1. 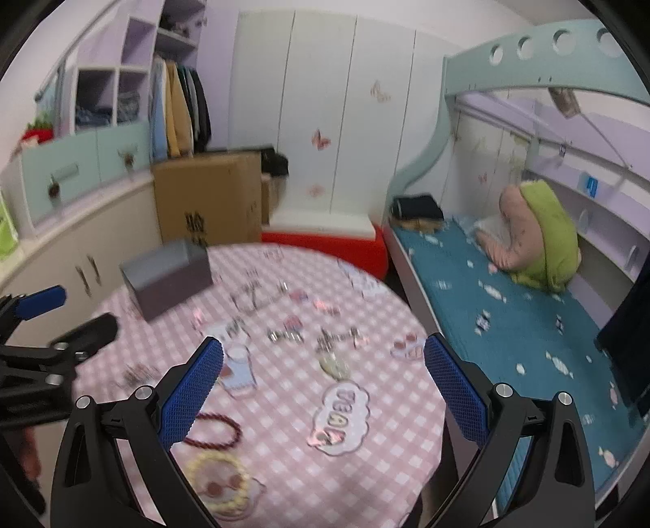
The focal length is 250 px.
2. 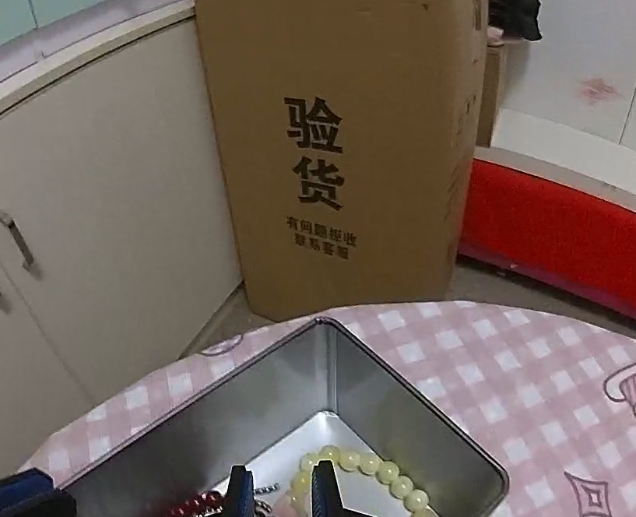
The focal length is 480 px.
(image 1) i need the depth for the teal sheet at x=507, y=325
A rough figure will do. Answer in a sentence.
The camera depth at the teal sheet at x=507, y=325 is 78 centimeters.
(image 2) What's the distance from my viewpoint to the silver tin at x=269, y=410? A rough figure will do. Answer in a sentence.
The range from the camera to the silver tin at x=269, y=410 is 19 centimeters.
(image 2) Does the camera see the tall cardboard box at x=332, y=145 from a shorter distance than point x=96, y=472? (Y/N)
N
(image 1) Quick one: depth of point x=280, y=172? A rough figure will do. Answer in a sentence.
Looking through the camera, point x=280, y=172 is about 141 centimeters away.
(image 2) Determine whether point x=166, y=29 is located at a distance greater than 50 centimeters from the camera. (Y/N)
Y
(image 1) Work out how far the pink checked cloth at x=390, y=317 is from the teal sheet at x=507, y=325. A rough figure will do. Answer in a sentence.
Going straight from the pink checked cloth at x=390, y=317 to the teal sheet at x=507, y=325 covers 77 centimeters.
